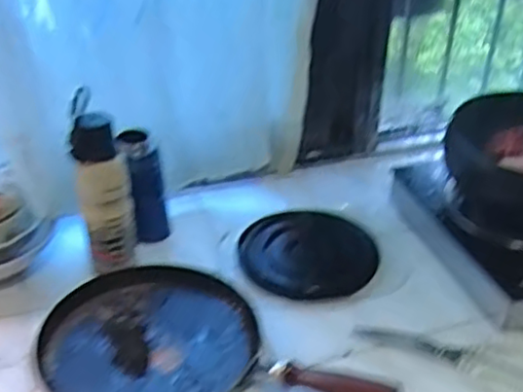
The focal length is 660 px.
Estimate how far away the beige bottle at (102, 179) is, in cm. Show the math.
Edge pixels: (83, 85), (120, 268)
Physical size ≈ 26.0 cm
Size in the image = √((120 - 83)² + (268 - 85)²) = 187 px
Depth = focal length × physical size / size in the image = 660 × 26.0 / 187 = 91.8 cm
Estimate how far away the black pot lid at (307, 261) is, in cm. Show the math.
Edge pixels: (236, 253), (379, 253)
Physical size ≈ 22.5 cm
Size in the image = 379 - 236 = 143 px
Depth = focal length × physical size / size in the image = 660 × 22.5 / 143 = 103.8 cm
